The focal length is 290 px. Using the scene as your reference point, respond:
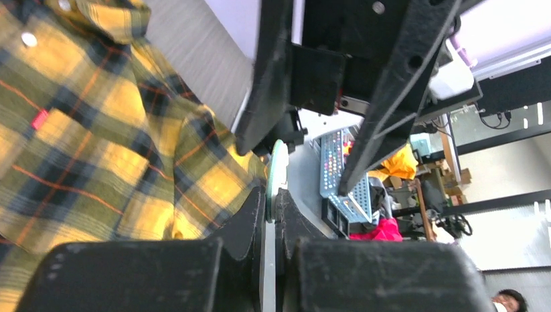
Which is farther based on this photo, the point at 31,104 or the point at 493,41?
the point at 493,41

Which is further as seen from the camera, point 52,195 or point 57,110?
point 57,110

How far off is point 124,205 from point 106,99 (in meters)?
0.142

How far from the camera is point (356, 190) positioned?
1.027m

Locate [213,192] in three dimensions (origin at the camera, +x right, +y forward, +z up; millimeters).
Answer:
(-93, 432, -55)

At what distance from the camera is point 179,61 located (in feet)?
1.765

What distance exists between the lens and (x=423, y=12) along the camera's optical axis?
0.487 ft

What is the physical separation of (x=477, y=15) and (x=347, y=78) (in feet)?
2.112

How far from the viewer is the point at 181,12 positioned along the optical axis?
588 mm

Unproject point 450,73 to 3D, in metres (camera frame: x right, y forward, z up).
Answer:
(0.244, 0.401, 0.114)

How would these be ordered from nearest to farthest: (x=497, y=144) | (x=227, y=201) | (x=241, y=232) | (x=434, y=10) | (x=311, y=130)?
(x=241, y=232) → (x=434, y=10) → (x=227, y=201) → (x=311, y=130) → (x=497, y=144)

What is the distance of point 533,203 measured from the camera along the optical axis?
367.9cm

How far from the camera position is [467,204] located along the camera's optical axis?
12.822ft

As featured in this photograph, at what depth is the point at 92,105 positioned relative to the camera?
0.361 m

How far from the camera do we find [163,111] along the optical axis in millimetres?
433

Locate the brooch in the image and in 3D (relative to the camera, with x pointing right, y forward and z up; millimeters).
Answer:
[278, 169], at (1, 144, -7)

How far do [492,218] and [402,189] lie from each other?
1245mm

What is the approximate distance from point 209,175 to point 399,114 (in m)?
0.312
